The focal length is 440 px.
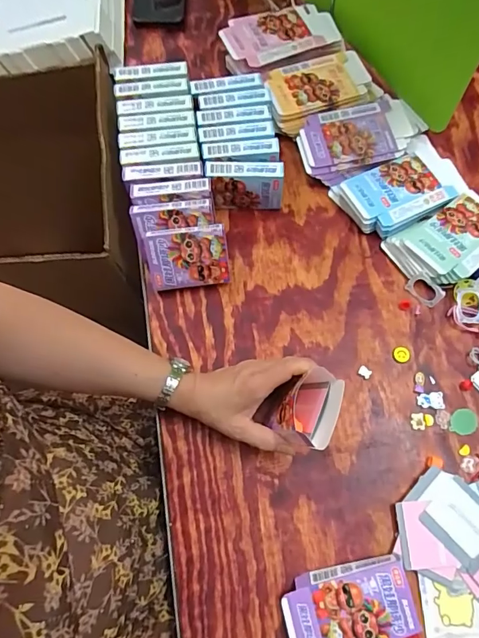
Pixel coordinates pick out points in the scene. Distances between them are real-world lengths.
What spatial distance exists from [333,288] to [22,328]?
34.2cm

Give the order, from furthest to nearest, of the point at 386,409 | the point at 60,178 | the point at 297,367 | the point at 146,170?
the point at 60,178 → the point at 146,170 → the point at 386,409 → the point at 297,367

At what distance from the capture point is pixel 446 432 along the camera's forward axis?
0.475 metres

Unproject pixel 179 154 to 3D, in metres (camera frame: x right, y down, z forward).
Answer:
(-0.071, -0.198, 0.551)

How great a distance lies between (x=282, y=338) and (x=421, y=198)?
0.256m

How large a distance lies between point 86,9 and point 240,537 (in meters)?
0.745

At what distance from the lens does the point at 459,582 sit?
415 millimetres

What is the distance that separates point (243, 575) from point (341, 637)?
10.6 cm

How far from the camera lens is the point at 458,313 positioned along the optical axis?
0.524 metres

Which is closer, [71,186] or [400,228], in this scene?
[400,228]

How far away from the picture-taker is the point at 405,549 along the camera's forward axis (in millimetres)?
428

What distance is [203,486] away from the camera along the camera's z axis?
46.6cm

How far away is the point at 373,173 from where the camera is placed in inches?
22.71

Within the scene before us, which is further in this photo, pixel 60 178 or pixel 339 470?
pixel 60 178

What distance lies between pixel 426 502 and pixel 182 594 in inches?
10.35

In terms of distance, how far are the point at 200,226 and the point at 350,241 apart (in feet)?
0.636

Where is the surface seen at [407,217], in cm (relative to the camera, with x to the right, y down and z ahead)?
(21.4, -12.8, 55.4)

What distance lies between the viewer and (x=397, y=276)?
0.547 metres

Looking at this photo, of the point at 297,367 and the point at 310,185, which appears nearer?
the point at 297,367

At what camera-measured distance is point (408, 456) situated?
46.8 cm

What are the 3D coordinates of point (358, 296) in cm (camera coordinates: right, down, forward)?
(14.8, -2.8, 54.0)

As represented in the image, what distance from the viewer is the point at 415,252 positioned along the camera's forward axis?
530 millimetres

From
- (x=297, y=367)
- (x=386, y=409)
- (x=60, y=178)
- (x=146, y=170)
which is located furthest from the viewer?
(x=60, y=178)
